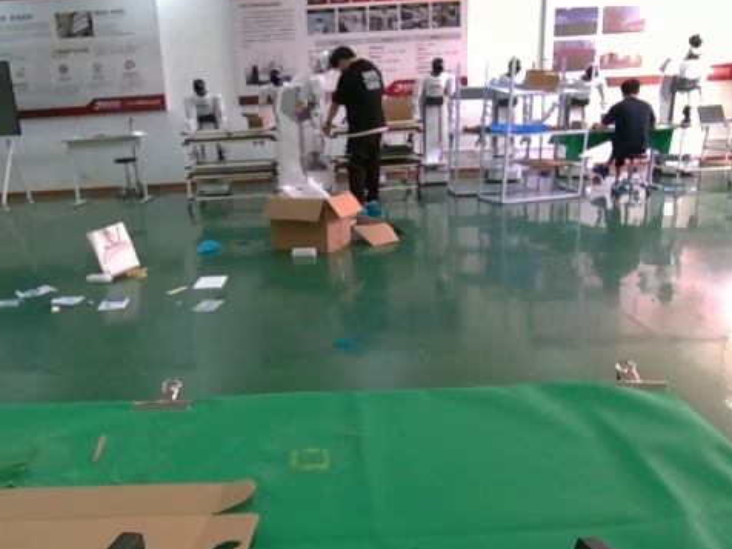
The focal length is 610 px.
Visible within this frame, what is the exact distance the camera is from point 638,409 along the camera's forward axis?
70.7 centimetres

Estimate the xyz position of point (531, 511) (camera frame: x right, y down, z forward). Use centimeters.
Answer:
(14.6, 21.1, 53.8)

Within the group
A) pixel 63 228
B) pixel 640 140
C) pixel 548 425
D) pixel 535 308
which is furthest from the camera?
pixel 640 140

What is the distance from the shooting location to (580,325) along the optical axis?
11.196ft

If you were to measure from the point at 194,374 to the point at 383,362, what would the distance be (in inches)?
35.38

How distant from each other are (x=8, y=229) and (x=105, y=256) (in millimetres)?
2606

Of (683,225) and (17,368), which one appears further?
(683,225)

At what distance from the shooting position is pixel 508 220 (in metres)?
5.901

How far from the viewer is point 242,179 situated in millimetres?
6911

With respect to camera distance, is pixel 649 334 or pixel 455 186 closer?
pixel 649 334

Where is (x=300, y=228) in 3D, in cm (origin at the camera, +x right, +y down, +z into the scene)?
(-47.6, -33.0, 434.3)

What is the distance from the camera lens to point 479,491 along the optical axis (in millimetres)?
566

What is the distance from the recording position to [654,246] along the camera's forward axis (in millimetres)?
5015

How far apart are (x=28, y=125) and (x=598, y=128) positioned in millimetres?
6470

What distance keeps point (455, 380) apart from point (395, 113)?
15.318 feet

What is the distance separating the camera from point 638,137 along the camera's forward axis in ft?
20.447

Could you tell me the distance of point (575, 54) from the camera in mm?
7119

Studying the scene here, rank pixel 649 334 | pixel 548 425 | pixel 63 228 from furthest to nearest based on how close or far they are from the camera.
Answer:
pixel 63 228 > pixel 649 334 > pixel 548 425

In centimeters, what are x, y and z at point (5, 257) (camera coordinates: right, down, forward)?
(-294.3, -14.0, 470.3)

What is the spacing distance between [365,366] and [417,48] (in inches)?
211.59

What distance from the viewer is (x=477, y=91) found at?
273.91 inches

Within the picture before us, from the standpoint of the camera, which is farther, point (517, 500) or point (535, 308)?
point (535, 308)

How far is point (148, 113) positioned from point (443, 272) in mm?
4667
